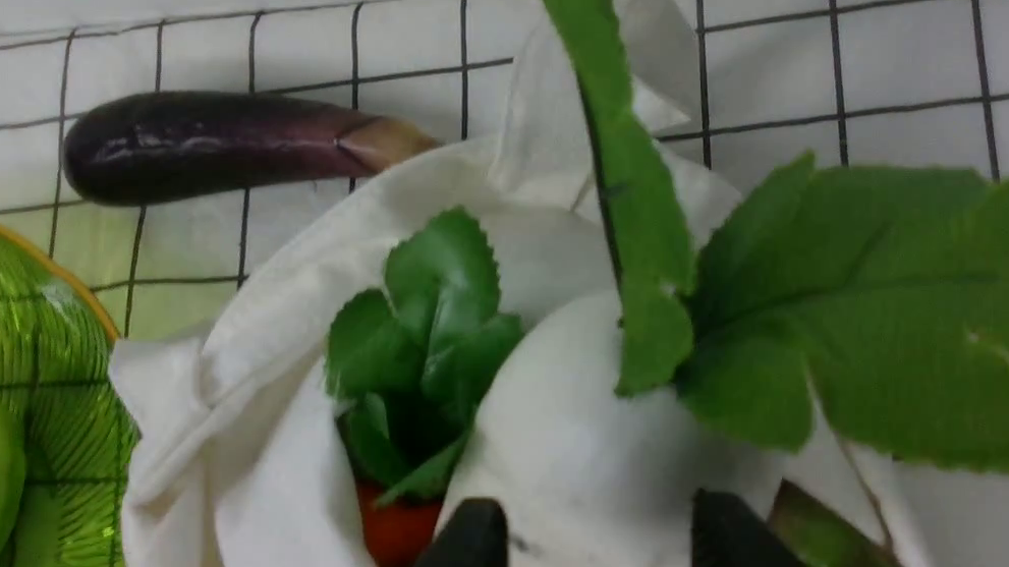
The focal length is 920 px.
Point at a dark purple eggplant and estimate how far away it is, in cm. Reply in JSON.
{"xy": [211, 142], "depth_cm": 35.2}
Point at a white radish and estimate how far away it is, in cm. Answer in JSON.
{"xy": [586, 472], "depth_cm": 13.6}
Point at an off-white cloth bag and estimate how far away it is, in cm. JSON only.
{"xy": [230, 472], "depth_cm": 22.0}
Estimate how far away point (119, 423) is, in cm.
36.8
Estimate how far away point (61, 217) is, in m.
0.403
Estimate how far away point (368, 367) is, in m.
0.186
